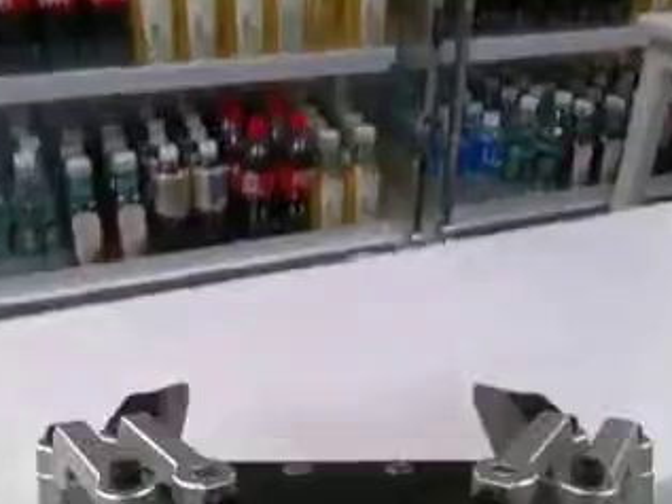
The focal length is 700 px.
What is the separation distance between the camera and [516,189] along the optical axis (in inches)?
57.02

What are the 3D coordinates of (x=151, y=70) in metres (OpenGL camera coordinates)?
(-0.285, 0.279, -1.051)

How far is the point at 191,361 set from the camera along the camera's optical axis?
0.35 metres

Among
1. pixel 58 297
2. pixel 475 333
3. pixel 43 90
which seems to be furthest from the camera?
pixel 58 297

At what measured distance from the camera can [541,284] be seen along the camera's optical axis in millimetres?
424

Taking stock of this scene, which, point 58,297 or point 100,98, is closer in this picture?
point 58,297

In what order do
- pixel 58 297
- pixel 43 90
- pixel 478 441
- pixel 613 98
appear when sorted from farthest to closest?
pixel 613 98
pixel 58 297
pixel 43 90
pixel 478 441

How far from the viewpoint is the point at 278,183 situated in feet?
4.07

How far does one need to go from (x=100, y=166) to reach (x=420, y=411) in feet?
3.24

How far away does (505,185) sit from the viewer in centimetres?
143.4

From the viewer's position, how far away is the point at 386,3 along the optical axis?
119.9 centimetres

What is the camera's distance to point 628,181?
1321mm

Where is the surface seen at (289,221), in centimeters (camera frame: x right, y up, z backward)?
(-8.8, 5.8, -128.8)

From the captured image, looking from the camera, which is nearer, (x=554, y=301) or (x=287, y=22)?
(x=554, y=301)

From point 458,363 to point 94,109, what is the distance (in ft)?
3.64

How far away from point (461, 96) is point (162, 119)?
54.7 centimetres

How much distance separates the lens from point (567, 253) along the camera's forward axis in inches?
18.06

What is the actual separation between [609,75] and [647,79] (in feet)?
1.23

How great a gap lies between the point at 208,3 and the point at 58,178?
0.38m

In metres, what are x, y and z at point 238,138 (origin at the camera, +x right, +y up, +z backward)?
(-0.171, 0.198, -1.206)

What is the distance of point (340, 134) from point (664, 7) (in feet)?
2.30

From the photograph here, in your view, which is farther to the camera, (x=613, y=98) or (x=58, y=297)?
(x=613, y=98)

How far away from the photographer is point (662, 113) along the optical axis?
1255 mm
